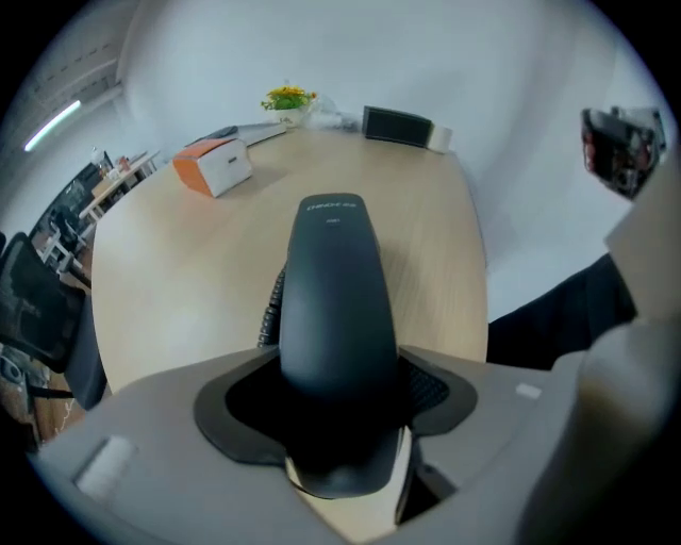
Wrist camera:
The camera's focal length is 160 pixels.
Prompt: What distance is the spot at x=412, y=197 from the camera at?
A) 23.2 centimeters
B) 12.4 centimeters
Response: A

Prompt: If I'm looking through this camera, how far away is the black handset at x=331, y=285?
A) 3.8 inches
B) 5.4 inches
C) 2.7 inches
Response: A

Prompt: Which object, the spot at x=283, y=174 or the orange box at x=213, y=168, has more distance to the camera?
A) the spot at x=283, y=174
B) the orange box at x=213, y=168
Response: A

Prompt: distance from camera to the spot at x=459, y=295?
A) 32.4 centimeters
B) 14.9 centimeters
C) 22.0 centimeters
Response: B

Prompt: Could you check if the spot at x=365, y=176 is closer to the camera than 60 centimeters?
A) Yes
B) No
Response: A

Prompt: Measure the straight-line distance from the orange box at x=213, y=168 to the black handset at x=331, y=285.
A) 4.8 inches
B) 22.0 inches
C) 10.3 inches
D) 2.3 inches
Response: C

